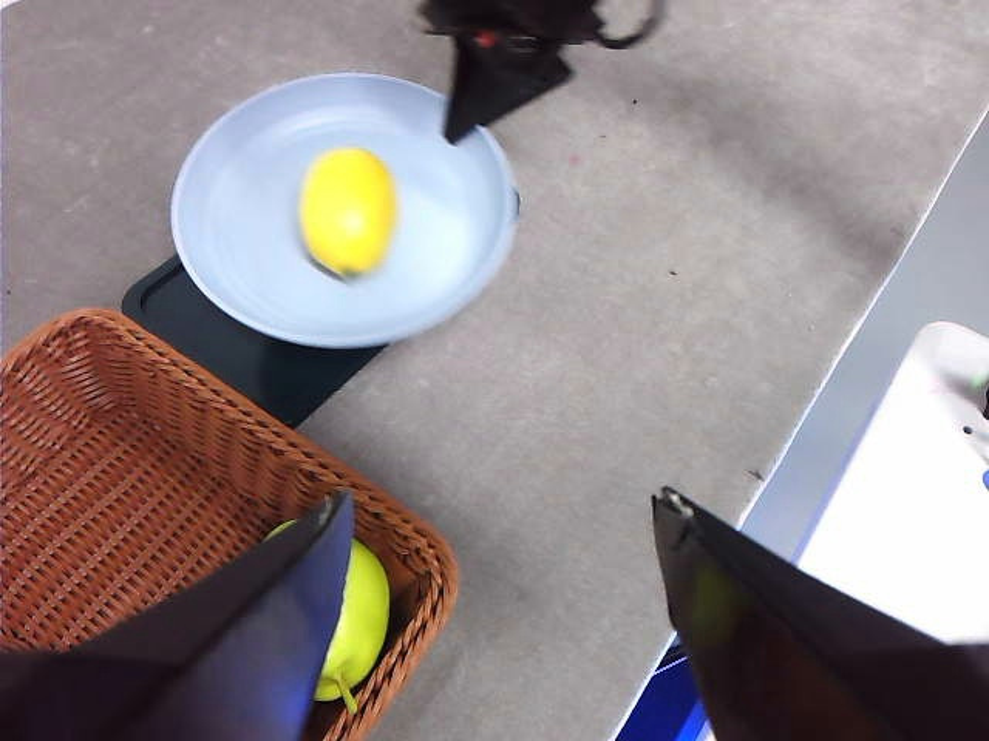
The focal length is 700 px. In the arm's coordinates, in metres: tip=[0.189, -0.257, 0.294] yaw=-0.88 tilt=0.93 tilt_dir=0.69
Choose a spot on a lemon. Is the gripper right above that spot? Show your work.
Lemon: at (348, 201)
Where the gripper would land: (506, 716)
Offset right in the picture ≈ -0.105 m
Offset up in the picture ≈ 0.306 m
Picture right, in the arm's axes = (cos(yaw), sin(yaw)) = (cos(-0.88), sin(-0.88)) = (0.637, -0.771)
Picture up, in the arm's axes = (-sin(yaw), cos(yaw)) = (0.771, 0.637)
Move = offset right × picture right + offset up × picture up = -0.105 × (0.637, -0.771) + 0.306 × (0.771, 0.637) = (0.169, 0.276) m
New position = tip + move = (0.189, -0.257) + (0.169, 0.276) = (0.358, 0.019) m
Distance to move = √(0.169² + 0.276²) = 0.324 m
Lined up (within 0.02 m)? 0.324 ≥ 0.02, so no
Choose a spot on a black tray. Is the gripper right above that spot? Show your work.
Black tray: at (283, 377)
Where the gripper would land: (506, 716)
Offset right in the picture ≈ -0.146 m
Offset up in the picture ≈ 0.201 m
Picture right, in the arm's axes = (cos(yaw), sin(yaw)) = (cos(-0.88), sin(-0.88)) = (0.637, -0.771)
Picture up, in the arm's axes = (-sin(yaw), cos(yaw)) = (0.771, 0.637)
Move = offset right × picture right + offset up × picture up = -0.146 × (0.637, -0.771) + 0.201 × (0.771, 0.637) = (0.062, 0.241) m
New position = tip + move = (0.189, -0.257) + (0.062, 0.241) = (0.251, -0.016) m
Distance to move = √(0.062² + 0.241²) = 0.249 m
Lined up (within 0.02 m)? 0.249 ≥ 0.02, so no
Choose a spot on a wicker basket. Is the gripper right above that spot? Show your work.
Wicker basket: at (146, 474)
Where the gripper would land: (506, 716)
Offset right in the picture ≈ -0.216 m
Offset up in the picture ≈ 0.131 m
Picture right, in the arm's axes = (cos(yaw), sin(yaw)) = (cos(-0.88), sin(-0.88)) = (0.637, -0.771)
Picture up, in the arm's axes = (-sin(yaw), cos(yaw)) = (0.771, 0.637)
Move = offset right × picture right + offset up × picture up = -0.216 × (0.637, -0.771) + 0.131 × (0.771, 0.637) = (-0.037, 0.250) m
New position = tip + move = (0.189, -0.257) + (-0.037, 0.250) = (0.152, -0.007) m
Distance to move = √((-0.037)² + 0.250²) = 0.253 m
Lined up (within 0.02 m)? 0.253 ≥ 0.02, so no
